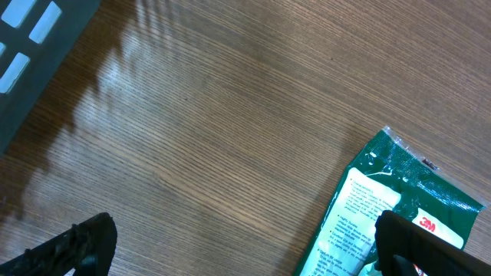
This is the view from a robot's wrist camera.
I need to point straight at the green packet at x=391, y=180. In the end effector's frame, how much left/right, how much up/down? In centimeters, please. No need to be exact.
Right: 13 centimeters; down: 6 centimeters
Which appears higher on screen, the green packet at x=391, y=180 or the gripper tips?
The green packet at x=391, y=180
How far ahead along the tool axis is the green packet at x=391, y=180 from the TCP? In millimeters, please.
115 millimeters
